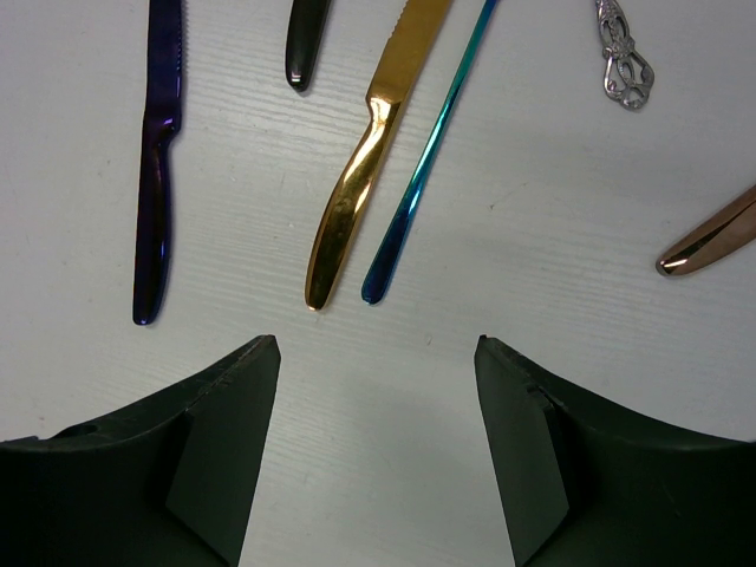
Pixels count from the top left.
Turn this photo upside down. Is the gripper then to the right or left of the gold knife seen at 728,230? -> Right.
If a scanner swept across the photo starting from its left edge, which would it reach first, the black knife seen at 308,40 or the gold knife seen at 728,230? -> The black knife.
